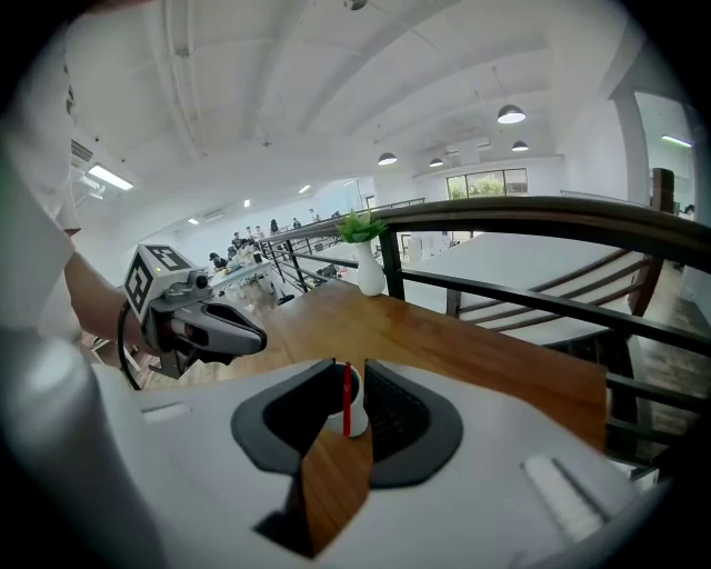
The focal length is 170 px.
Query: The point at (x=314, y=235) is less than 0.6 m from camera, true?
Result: no
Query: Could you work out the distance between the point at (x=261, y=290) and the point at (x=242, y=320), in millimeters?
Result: 3912 mm
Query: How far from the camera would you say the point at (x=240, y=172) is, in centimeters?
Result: 336.7 cm
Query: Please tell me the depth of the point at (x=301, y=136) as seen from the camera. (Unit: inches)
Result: 146.6 in
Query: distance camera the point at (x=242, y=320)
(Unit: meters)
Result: 0.177 m
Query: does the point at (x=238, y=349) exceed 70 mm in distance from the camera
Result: yes
